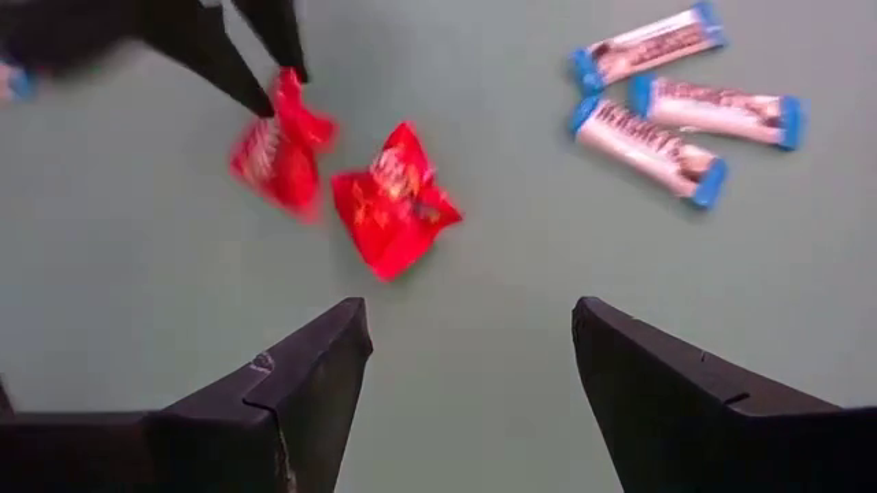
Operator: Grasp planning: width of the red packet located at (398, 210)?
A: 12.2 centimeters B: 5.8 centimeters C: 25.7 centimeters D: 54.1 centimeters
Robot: B: 5.8 centimeters
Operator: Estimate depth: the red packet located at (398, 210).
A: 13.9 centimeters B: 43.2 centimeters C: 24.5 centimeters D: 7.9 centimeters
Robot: C: 24.5 centimeters
